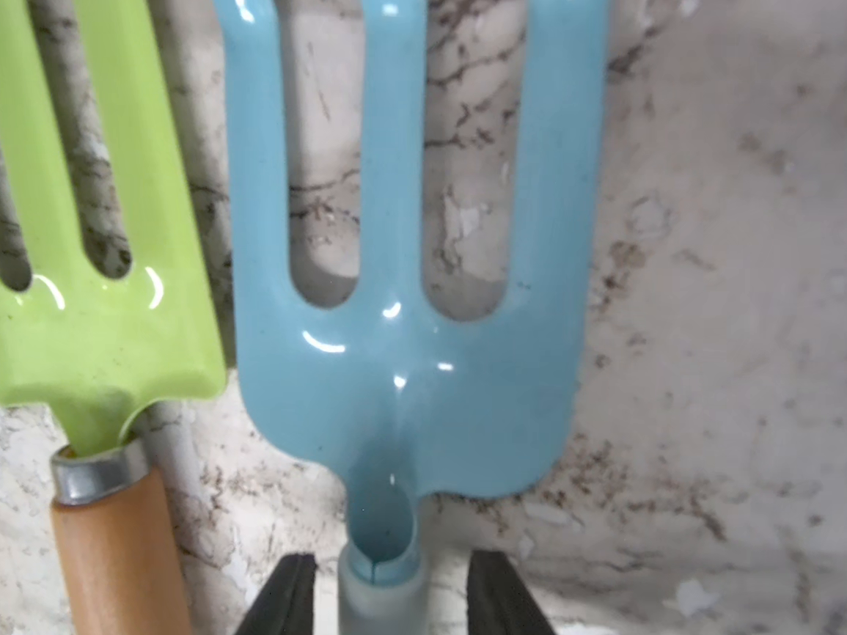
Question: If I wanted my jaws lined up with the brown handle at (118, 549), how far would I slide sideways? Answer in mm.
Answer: About 56 mm to the left.

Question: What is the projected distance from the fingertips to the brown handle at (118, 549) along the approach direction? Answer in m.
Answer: 0.009 m.

